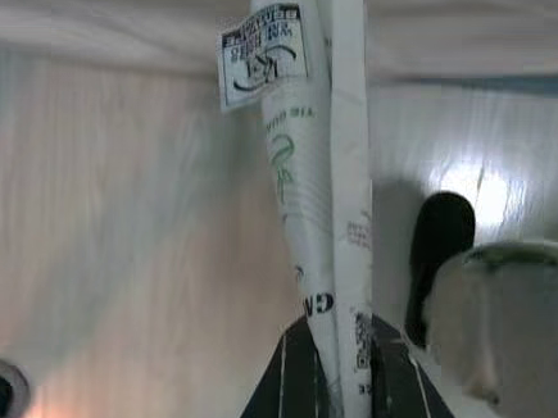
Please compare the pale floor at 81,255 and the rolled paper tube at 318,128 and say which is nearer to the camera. The rolled paper tube
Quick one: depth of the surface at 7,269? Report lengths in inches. 31.0 in
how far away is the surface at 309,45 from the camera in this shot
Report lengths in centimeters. 10.5 cm
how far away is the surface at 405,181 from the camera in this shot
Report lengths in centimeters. 68.0 cm
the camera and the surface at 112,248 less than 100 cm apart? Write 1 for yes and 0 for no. 1
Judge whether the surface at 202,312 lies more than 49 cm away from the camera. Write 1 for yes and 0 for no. 1
